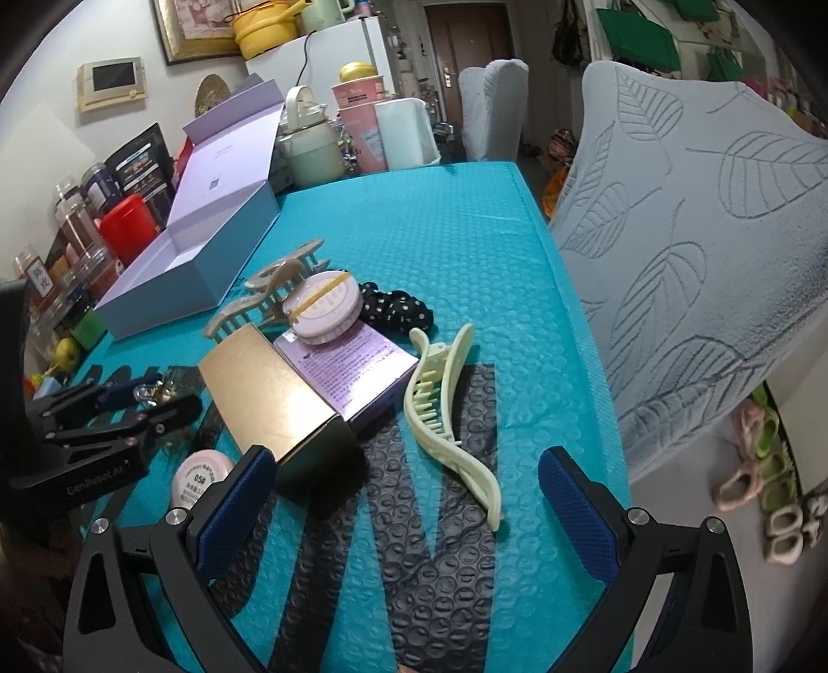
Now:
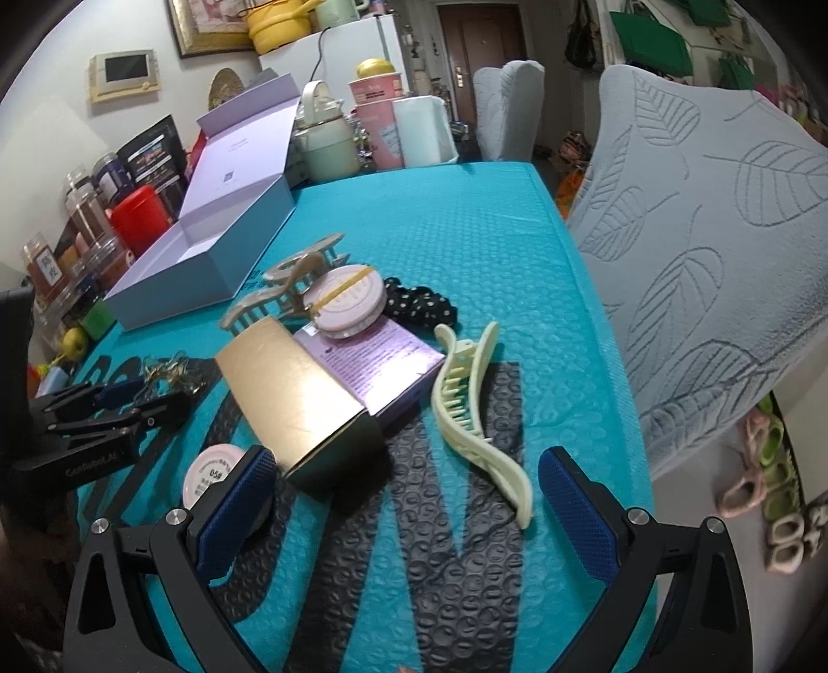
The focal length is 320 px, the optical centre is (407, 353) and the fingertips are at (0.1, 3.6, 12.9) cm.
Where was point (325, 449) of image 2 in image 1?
[299, 453]
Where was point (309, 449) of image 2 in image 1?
[284, 453]
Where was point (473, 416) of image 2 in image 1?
[444, 419]
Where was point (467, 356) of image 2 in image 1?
[439, 359]
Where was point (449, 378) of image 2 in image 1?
[422, 381]
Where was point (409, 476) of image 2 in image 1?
[383, 479]
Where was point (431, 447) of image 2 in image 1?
[405, 449]
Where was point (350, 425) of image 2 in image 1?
[322, 430]
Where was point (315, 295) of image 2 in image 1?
[294, 302]
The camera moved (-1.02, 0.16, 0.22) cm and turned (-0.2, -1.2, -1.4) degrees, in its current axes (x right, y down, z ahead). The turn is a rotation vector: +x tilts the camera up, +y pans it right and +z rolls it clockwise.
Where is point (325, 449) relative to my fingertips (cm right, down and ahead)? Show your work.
Match in image 1: (299, 453)
Lens distortion: too large to triangulate
Depth by eye ~ 11.6 cm
Right of the camera ~ -3.1 cm
Down from the camera ~ 3.7 cm
Offset = (right, down, depth) - fingertips = (-3.1, 3.7, 11.6) - (0.1, 3.6, 12.9) = (-3.2, 0.1, -1.3) cm
Between the fingers? maybe
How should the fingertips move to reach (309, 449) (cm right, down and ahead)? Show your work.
Match in image 1: (284, 453)
Lens distortion: too large to triangulate
Depth by eye ~ 11.3 cm
Right of the camera ~ -3.7 cm
Down from the camera ~ 3.6 cm
Offset = (right, down, depth) - fingertips = (-3.7, 3.6, 11.3) - (0.1, 3.6, 12.9) = (-3.8, 0.0, -1.6) cm
Between the fingers? maybe
